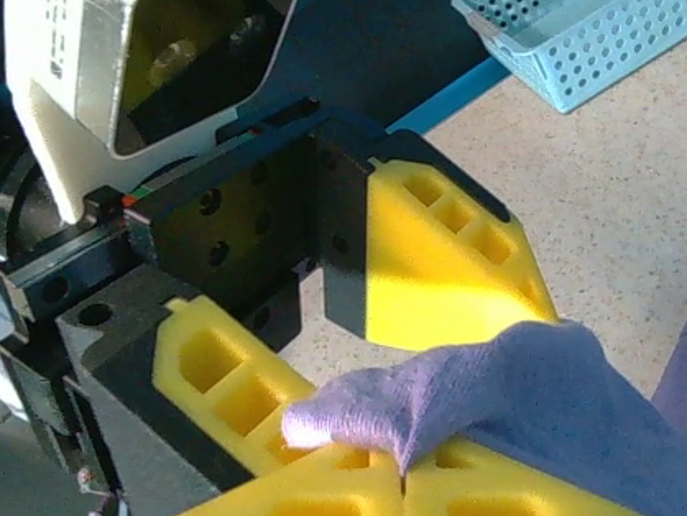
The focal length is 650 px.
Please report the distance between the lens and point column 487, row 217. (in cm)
16.3

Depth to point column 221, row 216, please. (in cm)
15.5

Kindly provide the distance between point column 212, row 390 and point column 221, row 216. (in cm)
5.3

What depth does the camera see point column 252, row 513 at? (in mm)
70

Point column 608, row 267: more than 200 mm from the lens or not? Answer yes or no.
Yes.

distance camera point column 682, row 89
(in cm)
53.0

